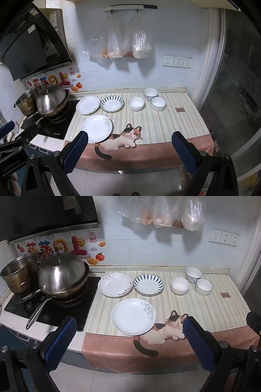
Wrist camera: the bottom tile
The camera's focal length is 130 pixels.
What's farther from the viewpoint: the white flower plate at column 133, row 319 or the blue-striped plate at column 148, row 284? blue-striped plate
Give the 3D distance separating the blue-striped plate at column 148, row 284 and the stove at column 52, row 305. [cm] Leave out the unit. 62.1
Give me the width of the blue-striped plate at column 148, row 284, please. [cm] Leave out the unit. 19.6
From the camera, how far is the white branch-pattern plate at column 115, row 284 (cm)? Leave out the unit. 83.2
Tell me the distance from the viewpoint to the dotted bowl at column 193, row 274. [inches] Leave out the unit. 31.8
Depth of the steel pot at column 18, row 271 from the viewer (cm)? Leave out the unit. 57.0
